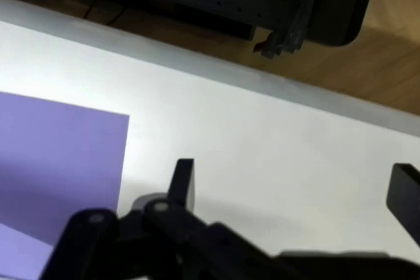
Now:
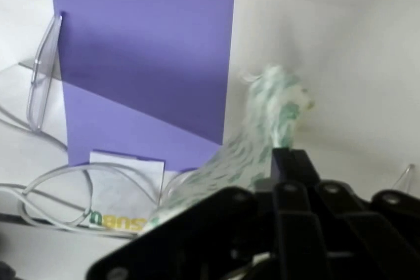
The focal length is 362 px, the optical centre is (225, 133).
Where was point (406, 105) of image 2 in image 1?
[282, 243]
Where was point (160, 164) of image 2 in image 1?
out of view
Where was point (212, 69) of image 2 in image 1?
[101, 199]
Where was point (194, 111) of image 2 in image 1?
hidden
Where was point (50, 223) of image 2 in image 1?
out of view
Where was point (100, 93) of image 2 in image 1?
out of view
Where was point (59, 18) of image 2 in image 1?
out of view
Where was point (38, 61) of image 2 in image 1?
out of view
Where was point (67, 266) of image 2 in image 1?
out of view
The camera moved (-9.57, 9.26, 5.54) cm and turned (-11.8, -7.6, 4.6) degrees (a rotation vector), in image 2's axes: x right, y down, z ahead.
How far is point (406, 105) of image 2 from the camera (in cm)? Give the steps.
In image 1: (282, 243)
Lens distortion: small
Without the rotation = (282, 243) rotated by (11.8, 7.6, -4.6) degrees = (335, 161)
Parallax in x = 335 - 406 = -71 px
Pixels from centre = 335 - 225 = 110 px
Depth = (focal length * move right - pixels from centre * move ahead) / parallax = (362 * (-9.57) - 110 * 5.54) / (-71) = (-3464.34 - 609.4) / (-71) = -4073.74 / (-71) = 57.4 cm
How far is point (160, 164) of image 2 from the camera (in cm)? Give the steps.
In image 1: out of view, so can't triangulate
Estimated depth ~ 61.8 cm
